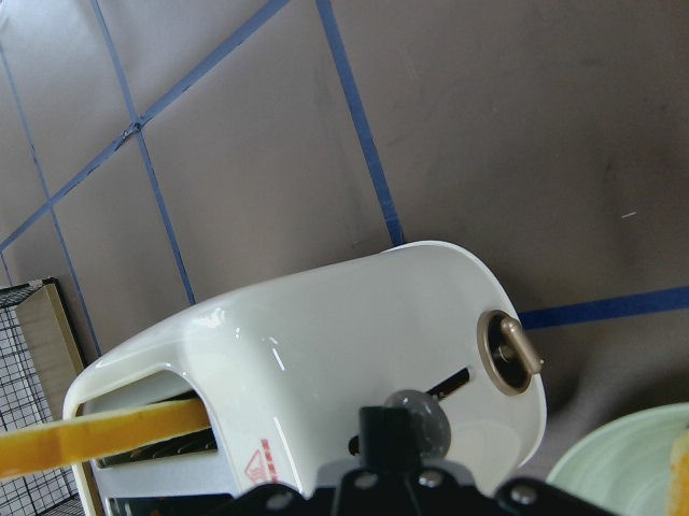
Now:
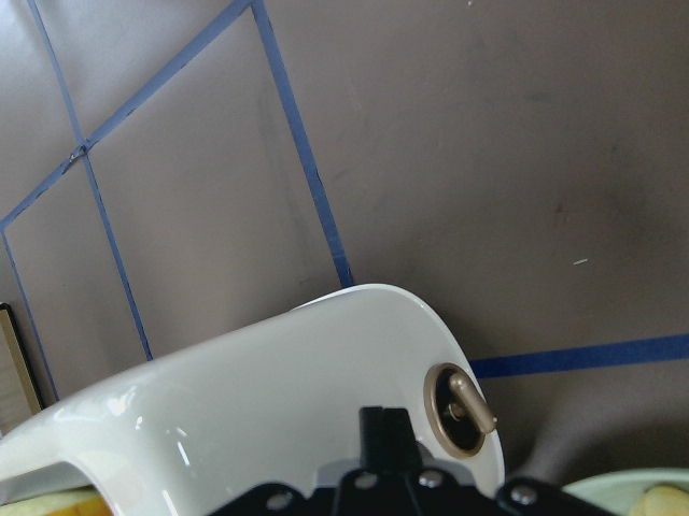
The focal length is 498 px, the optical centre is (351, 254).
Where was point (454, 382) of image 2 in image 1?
[505, 325]
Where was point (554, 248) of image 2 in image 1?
[604, 204]
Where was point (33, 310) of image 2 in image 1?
[82, 283]
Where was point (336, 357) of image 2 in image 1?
[406, 297]
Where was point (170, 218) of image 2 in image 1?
[223, 189]
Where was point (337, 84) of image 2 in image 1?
[394, 55]
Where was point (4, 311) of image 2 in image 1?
[52, 284]
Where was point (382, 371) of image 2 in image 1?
[446, 313]
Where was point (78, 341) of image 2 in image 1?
[126, 311]
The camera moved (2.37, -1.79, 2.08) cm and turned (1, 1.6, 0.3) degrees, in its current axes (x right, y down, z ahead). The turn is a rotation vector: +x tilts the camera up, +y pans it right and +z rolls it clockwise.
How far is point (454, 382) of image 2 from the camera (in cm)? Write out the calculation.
Match in image 1: (505, 325)
Lens distortion: small
Corrected for the turn = (505, 325) rotated by (-1, -1.6, -0.3) degrees = (491, 333)
Parallax in y = 333 - 382 = -49 px
Pixels from centre = 333 - 254 = 79 px
Depth = (focal length · move down - pixels from centre · move ahead) / parallax = (498 · (-1.79) - 79 · 2.08) / (-49) = (-891.42 - 164.32) / (-49) = -1055.74 / (-49) = 21.5 cm
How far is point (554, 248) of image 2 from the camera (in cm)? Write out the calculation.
Match in image 1: (604, 204)
Lens distortion: small
Corrected for the turn = (604, 204) rotated by (-1, -1.6, -0.3) degrees = (586, 212)
Parallax in y = 212 - 248 = -36 px
Pixels from centre = 212 - 254 = -42 px
Depth = (focal length · move down - pixels from centre · move ahead) / parallax = (498 · (-1.79) - (-42) · 2.08) / (-36) = (-891.42 - (-87.36)) / (-36) = -804.06 / (-36) = 22.3 cm
